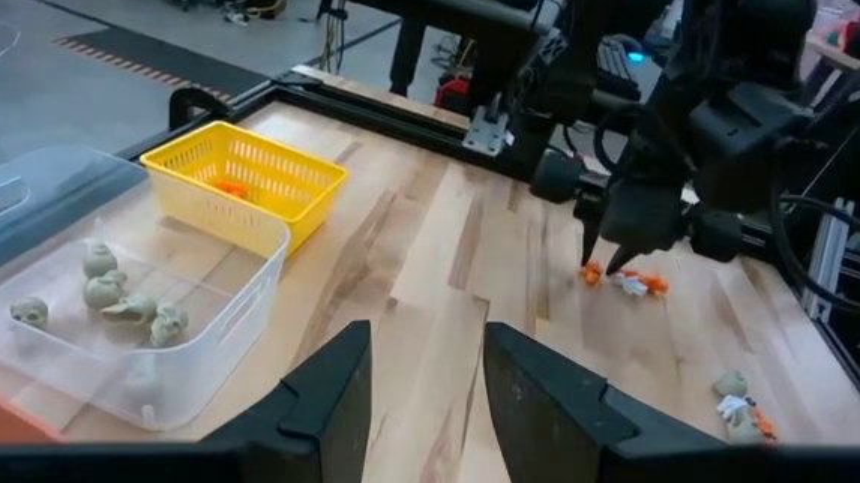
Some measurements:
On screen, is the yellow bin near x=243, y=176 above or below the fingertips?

Above.

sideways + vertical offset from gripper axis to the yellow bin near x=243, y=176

158mm to the left, 37mm down.

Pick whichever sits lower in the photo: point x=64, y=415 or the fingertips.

Point x=64, y=415.

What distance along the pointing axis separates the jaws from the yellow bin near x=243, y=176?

About 404mm.

